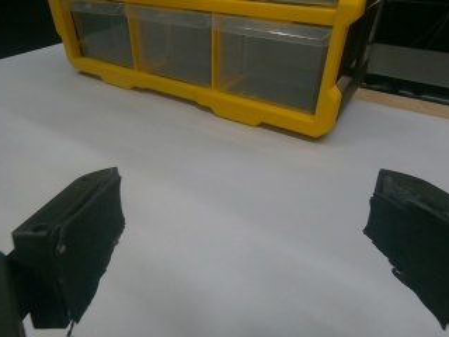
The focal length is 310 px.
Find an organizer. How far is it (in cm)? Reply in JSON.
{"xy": [261, 59], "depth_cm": 29.8}
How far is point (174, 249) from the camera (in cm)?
20.0
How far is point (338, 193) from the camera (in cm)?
24.3
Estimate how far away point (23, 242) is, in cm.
6.2
